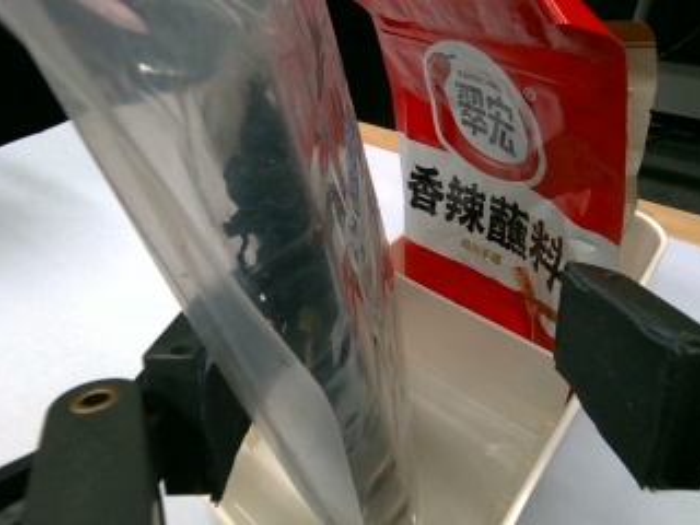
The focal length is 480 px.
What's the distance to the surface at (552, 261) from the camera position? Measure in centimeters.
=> Approximately 19.9 centimeters
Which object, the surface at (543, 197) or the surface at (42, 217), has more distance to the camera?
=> The surface at (42, 217)
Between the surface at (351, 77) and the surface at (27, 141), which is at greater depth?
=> The surface at (351, 77)
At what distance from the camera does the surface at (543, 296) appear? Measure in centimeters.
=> Approximately 21.3 centimeters
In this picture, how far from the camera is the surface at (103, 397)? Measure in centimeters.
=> Approximately 6.6 centimeters
